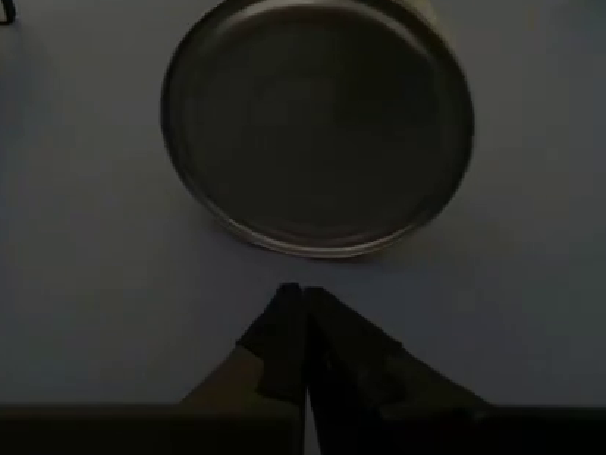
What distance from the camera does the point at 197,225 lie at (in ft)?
0.541

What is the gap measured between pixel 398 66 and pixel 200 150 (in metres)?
0.057

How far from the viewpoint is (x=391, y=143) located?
0.417 feet

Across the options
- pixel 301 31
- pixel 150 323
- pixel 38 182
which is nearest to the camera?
pixel 301 31

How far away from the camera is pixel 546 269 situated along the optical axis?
0.169 meters

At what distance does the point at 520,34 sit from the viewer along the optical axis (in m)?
0.323

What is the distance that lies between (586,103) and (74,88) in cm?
26.3

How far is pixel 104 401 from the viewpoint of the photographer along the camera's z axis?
4.60 inches

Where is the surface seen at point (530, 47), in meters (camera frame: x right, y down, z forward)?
(0.143, -0.113, 0.310)

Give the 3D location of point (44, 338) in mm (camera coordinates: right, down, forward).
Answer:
(-72, 31, 127)

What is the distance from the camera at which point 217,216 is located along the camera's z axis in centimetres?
14.9

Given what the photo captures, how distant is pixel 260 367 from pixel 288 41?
8.1 cm

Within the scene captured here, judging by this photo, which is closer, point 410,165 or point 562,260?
point 410,165

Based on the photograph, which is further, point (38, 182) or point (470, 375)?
point (38, 182)

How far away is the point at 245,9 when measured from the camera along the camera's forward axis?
4.41 inches

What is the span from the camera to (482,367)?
13.8 cm

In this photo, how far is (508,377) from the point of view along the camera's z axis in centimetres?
13.6

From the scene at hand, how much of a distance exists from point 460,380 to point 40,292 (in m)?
0.124

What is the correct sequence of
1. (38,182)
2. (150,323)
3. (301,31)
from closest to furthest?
(301,31), (150,323), (38,182)

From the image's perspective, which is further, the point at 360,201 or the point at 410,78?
the point at 360,201

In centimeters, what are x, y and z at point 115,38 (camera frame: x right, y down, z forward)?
(-10.7, -10.7, 26.2)

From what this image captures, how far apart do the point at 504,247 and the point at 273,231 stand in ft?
0.276

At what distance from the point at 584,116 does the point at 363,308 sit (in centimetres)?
18.0
